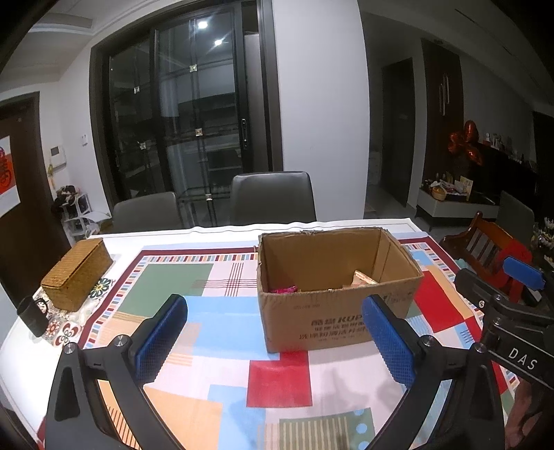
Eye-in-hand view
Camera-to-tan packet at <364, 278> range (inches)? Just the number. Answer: 15.5
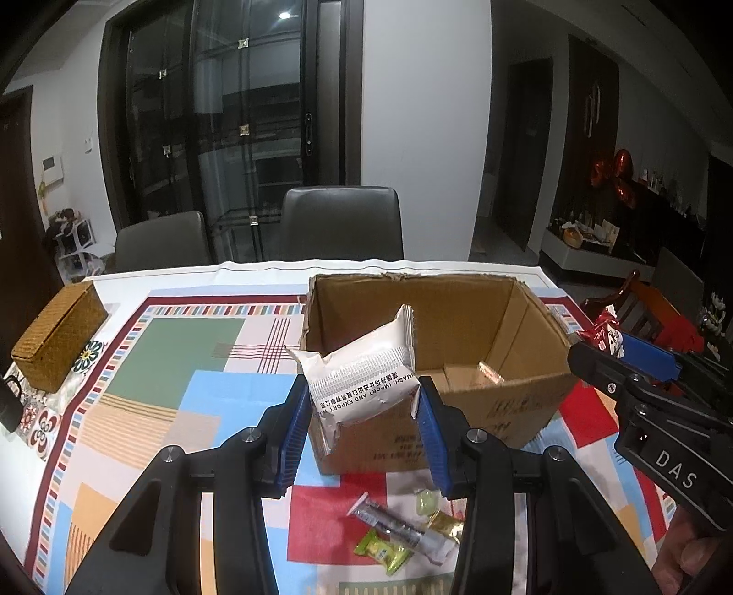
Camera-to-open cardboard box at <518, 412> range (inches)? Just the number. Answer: 7.6
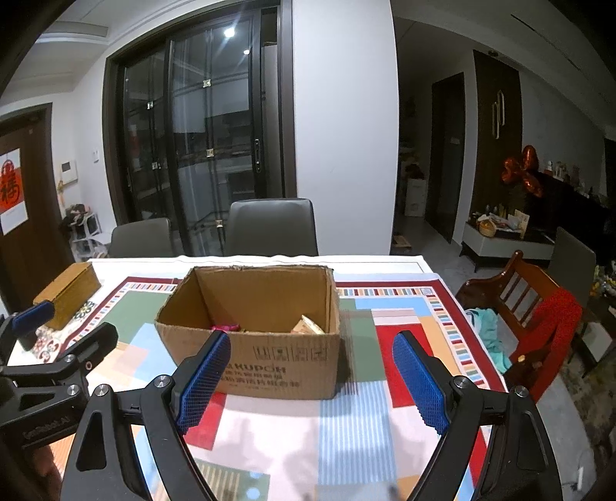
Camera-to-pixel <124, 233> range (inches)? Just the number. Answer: 31.8
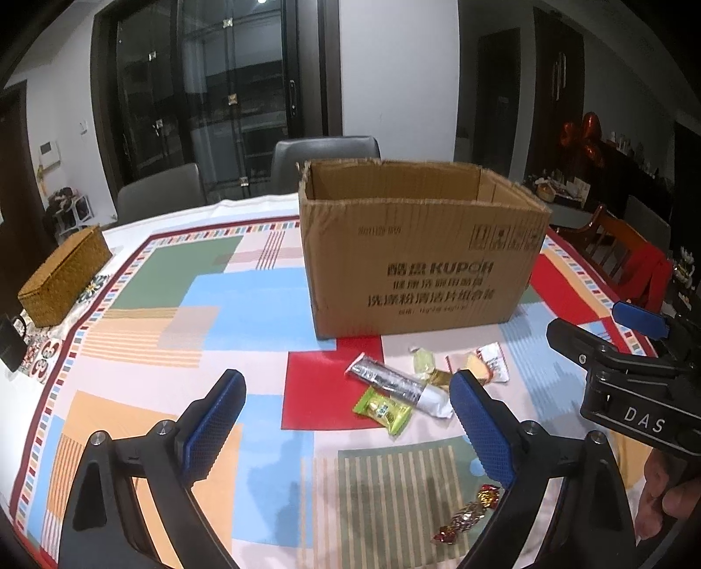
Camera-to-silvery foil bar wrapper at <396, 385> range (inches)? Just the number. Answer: 8.7
